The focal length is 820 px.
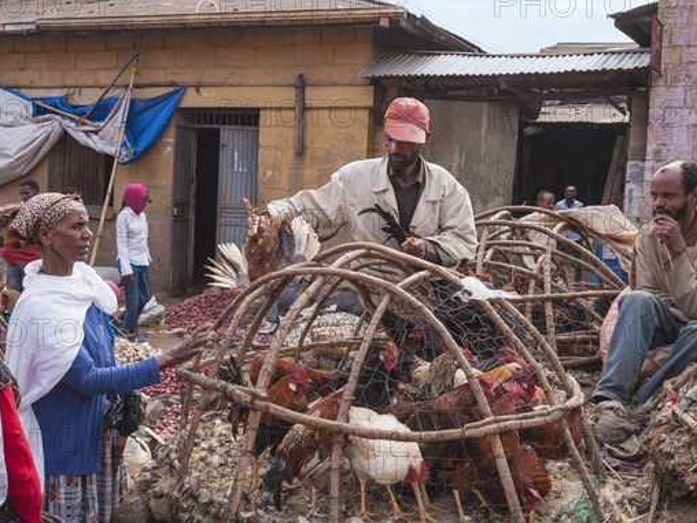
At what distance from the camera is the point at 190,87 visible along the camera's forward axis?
464 inches

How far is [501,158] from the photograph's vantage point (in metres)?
13.4

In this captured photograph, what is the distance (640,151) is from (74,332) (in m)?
8.15

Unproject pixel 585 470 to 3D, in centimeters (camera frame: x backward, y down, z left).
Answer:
(-352, 90, -102)

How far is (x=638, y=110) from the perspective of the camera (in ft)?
31.7

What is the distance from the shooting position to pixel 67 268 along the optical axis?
324 cm

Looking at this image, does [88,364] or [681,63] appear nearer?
[88,364]

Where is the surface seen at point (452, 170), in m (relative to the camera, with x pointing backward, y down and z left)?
(-11.97, -1.32, -1.52)

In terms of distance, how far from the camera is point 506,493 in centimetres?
323

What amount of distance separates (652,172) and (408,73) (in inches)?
123

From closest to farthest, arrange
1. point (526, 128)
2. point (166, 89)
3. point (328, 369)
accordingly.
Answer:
1. point (328, 369)
2. point (166, 89)
3. point (526, 128)

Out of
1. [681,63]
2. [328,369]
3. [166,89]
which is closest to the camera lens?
[328,369]

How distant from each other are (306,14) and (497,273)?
5289mm

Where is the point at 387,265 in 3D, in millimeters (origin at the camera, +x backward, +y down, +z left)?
(-4464, 22, -213)

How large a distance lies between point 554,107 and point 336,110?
249 inches

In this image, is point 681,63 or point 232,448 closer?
point 232,448

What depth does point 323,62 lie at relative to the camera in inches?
431

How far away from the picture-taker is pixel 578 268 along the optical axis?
284 inches

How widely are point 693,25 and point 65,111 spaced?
345 inches

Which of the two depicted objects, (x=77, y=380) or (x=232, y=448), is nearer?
(x=77, y=380)

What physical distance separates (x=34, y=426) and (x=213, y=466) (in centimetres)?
108

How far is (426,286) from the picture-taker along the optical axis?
4.31 m

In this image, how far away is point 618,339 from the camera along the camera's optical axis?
4.74 metres
